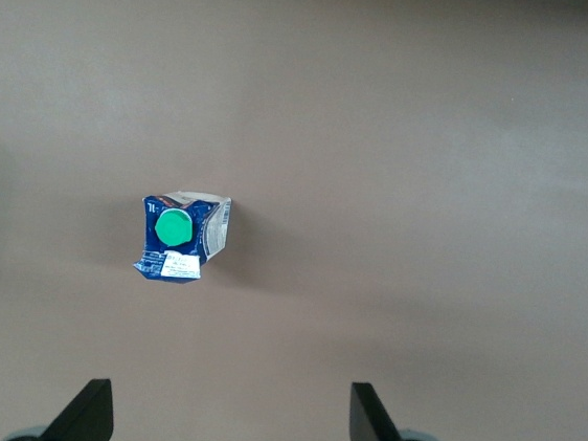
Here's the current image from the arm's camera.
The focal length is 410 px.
[request] lateral offset of the green cap from the end effector's fingertips. I need it in millimetres.
[reply] Roughly 67 millimetres to the left for the green cap.
[request] if the hand moves 520 millimetres straight ahead, does it still fall short of the green cap
Reply YES or NO.
[reply] NO.
[request] Please tell me how far I should go up or down in the tool frame to center on the green cap. I need it in millimetres.
[reply] Moving 56 millimetres up aligns it.
